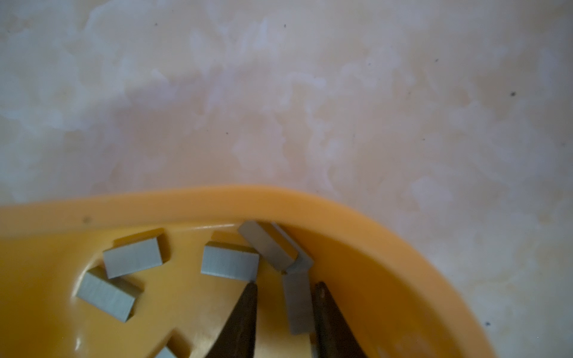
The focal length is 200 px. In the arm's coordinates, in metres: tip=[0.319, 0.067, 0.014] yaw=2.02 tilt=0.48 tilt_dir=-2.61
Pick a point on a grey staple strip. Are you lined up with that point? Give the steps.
Grey staple strip: at (128, 259)
Where the gripper would land: (282, 293)
Gap right in the image ≈ -0.072 m
Gap up in the image ≈ 0.016 m
Image right, in the arm's axes = (cos(yaw), sin(yaw)) = (cos(2.02), sin(2.02)) = (-0.434, 0.901)
Image up, in the arm's axes = (-sin(yaw), cos(yaw)) = (-0.901, -0.434)
Move = gap right × image right + gap up × image up = -0.072 × (-0.434, 0.901) + 0.016 × (-0.901, -0.434) = (0.017, -0.072) m
Target = tip + move = (0.319, 0.067) + (0.017, -0.072) = (0.336, -0.005) m
Distance to move = √(0.017² + (-0.072)²) = 0.074 m
Lined up (within 0.02 m)? 0.074 ≥ 0.02, so no
